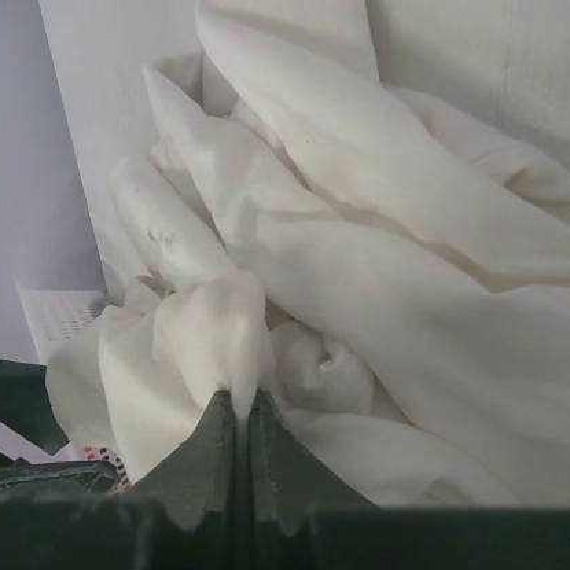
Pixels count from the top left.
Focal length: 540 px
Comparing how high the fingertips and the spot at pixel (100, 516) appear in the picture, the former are higher.
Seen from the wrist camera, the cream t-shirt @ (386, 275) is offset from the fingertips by 4.0 centimeters to the right.
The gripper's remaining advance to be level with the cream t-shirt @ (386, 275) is 2.9 centimeters.
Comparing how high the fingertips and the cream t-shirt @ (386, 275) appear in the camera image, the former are lower.
